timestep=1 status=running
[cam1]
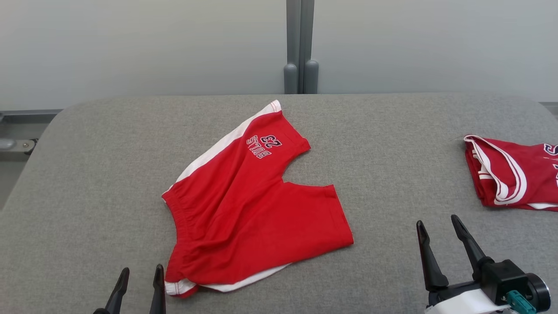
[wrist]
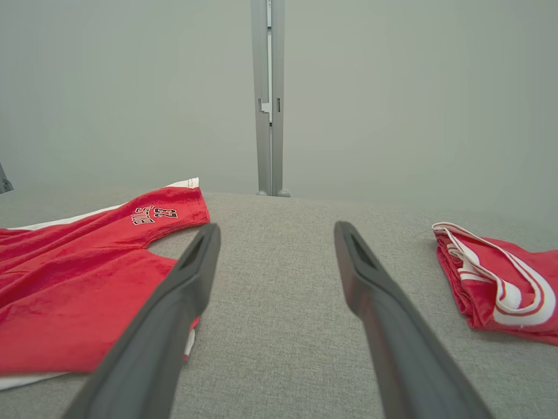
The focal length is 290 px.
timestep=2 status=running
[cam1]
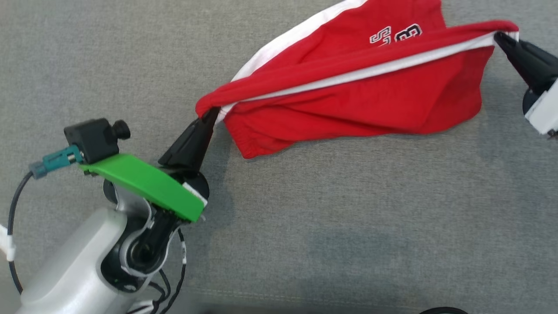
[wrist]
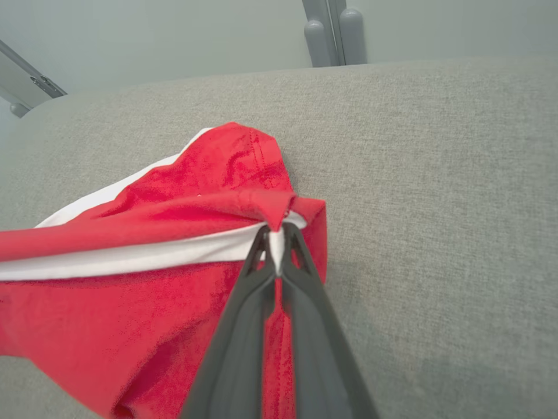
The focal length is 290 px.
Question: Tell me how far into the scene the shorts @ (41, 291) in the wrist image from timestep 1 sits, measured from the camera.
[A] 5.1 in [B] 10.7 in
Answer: B

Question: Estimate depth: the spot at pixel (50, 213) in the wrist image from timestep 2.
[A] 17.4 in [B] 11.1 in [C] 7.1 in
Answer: B

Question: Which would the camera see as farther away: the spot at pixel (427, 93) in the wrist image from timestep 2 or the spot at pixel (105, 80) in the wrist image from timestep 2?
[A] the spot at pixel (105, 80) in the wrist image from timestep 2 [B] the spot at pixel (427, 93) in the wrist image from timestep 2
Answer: A

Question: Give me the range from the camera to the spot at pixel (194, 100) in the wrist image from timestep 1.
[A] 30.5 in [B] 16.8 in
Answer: A

